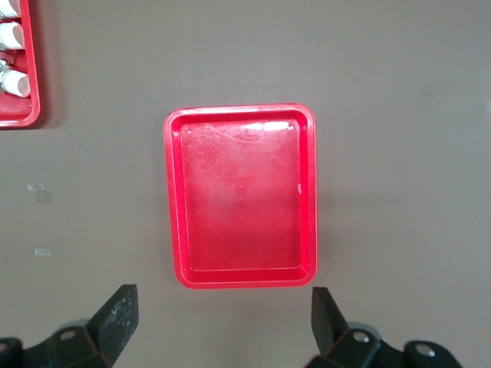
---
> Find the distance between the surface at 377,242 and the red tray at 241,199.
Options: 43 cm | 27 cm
27 cm
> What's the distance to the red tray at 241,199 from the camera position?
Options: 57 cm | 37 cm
57 cm
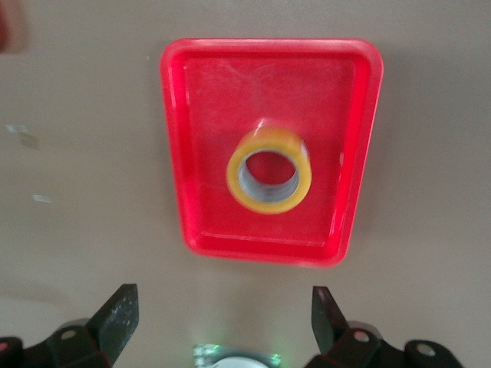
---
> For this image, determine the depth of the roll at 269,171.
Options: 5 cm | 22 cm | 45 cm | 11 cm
45 cm
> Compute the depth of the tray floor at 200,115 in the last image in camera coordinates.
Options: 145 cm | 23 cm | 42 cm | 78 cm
42 cm
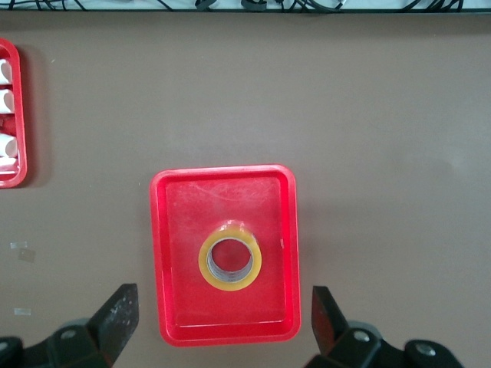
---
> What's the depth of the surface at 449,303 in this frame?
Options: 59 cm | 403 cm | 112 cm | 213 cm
59 cm
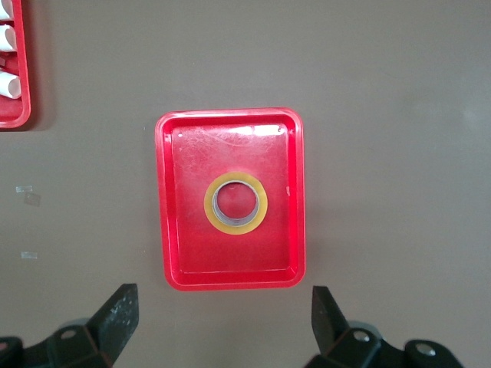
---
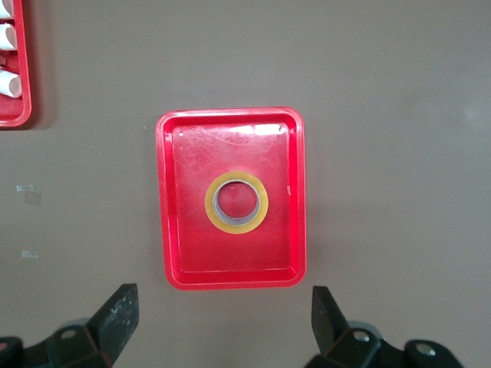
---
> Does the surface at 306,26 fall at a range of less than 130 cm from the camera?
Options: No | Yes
Yes
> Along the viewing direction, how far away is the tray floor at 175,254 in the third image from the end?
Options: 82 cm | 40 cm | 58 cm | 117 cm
58 cm
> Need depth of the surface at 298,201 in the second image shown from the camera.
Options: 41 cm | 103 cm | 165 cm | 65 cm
41 cm
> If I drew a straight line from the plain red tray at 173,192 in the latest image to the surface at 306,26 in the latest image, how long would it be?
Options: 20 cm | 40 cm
40 cm
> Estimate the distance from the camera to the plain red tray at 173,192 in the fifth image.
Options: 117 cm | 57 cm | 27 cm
57 cm
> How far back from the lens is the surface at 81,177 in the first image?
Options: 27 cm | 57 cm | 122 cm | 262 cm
57 cm
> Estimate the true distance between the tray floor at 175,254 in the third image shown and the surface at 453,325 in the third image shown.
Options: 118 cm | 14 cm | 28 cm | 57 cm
57 cm
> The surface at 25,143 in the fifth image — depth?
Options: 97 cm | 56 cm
56 cm
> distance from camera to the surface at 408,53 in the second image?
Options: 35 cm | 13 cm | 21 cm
35 cm
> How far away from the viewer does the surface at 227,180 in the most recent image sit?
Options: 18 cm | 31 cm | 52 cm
52 cm
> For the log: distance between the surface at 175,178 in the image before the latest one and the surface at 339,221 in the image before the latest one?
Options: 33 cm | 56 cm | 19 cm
33 cm
